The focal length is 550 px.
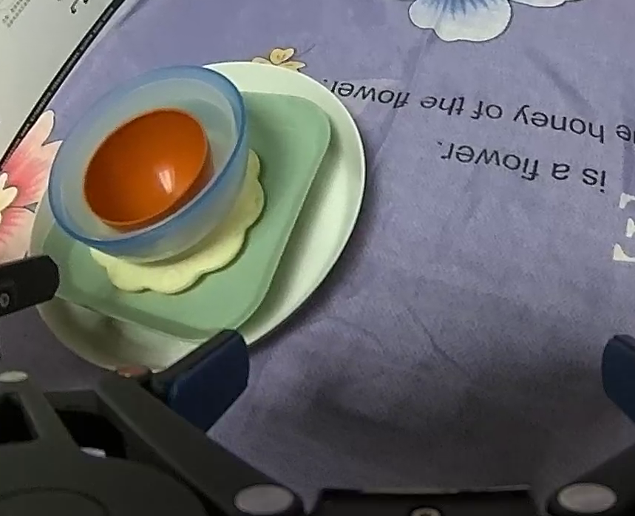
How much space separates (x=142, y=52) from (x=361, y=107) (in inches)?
7.38

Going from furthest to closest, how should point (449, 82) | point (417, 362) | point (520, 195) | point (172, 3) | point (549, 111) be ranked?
1. point (172, 3)
2. point (449, 82)
3. point (549, 111)
4. point (520, 195)
5. point (417, 362)

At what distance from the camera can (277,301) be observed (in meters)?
0.24

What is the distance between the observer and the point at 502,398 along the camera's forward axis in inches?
8.23

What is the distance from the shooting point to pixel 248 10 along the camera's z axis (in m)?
0.37

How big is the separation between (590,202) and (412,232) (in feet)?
0.29

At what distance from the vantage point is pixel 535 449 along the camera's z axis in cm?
19.6

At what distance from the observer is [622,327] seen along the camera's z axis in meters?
0.21

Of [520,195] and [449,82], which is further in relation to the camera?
[449,82]

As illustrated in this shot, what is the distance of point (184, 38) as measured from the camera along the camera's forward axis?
0.37 metres

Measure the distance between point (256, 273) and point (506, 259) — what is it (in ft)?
0.37

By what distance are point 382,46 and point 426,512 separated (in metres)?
0.31

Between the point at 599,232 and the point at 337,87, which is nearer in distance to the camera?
the point at 599,232

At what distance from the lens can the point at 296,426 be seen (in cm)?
22.3

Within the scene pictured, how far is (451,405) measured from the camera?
213 mm

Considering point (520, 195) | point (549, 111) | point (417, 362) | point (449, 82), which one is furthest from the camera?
point (449, 82)

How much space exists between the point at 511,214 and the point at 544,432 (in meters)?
0.10

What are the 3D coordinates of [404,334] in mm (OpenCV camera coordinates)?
(37, 33, 232)

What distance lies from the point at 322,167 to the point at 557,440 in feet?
0.55

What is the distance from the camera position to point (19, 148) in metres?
0.37

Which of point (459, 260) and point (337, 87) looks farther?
point (337, 87)

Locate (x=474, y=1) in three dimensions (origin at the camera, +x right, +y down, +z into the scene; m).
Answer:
(0.102, -0.174, 0.335)

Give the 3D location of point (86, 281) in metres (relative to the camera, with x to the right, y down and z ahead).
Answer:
(-0.124, 0.014, 0.275)
